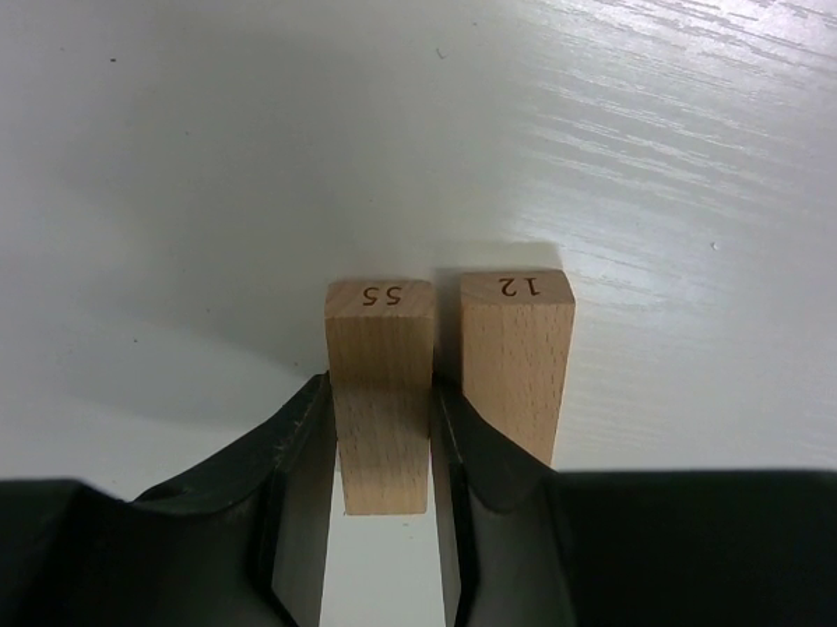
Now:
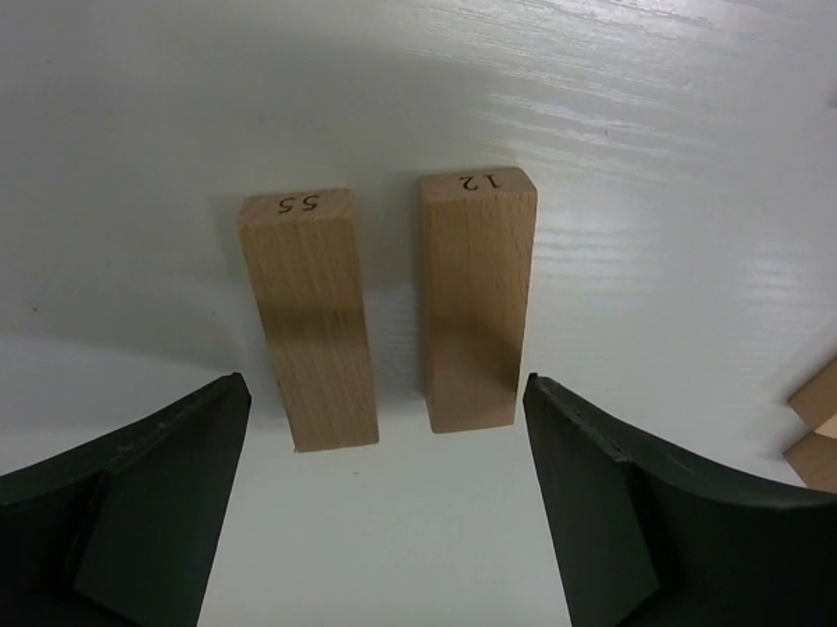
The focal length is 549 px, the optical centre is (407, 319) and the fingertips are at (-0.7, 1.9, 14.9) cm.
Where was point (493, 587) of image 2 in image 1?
out of view
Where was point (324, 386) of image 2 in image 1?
[383, 460]
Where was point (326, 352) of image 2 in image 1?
[389, 431]
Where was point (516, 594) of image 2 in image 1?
out of view
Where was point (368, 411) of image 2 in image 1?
[420, 484]
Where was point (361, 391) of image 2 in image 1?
[416, 467]
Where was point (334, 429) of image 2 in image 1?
[385, 497]
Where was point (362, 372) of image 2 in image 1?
[420, 450]
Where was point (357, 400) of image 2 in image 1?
[411, 474]
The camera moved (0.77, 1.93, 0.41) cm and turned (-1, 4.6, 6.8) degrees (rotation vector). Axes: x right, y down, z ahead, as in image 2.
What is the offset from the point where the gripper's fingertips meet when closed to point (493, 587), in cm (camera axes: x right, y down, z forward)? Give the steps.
In image 1: out of view, so can't triangulate
Depth: about 25.0 cm
Right of the camera = (x - centre x) * depth / focal length = (493 - 407) * 25.0 / 549 = 3.9 cm
Down from the camera = (y - centre y) * depth / focal length = (587 - 319) * 25.0 / 549 = 12.2 cm
Offset = (right, down, depth) - fingertips = (3.9, 12.2, 25.0) - (-0.7, 1.9, 14.9) = (4.6, 10.3, 10.1) cm
Is that point where the fingertips would close? no
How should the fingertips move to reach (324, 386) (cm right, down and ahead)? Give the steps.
In image 1: (383, 460)
Lens distortion: small
Corrected for the turn = (383, 460) rotated by (1, -4.6, -6.8) degrees = (355, 455)
Shift in y = 455 - 386 = 69 px
Pixels from centre = 455 - 319 = 136 px
Depth = (focal length * move down - pixels from centre * move ahead) / shift = (549 * 1.93 - 136 * 0.41) / 69 = (1059.57 - 55.76) / 69 = 1003.81 / 69 = 14.5 cm
Right of the camera = (x - centre x) * depth / focal length = (324 - 407) * 14.5 / 549 = -2.2 cm
Down from the camera = (y - centre y) * depth / focal length = (386 - 319) * 14.5 / 549 = 1.8 cm
Offset = (right, down, depth) - fingertips = (-2.2, 1.8, 14.5) - (-0.7, 1.9, 14.9) = (-1.5, -0.1, -0.4) cm
Is that point where the fingertips would close? yes
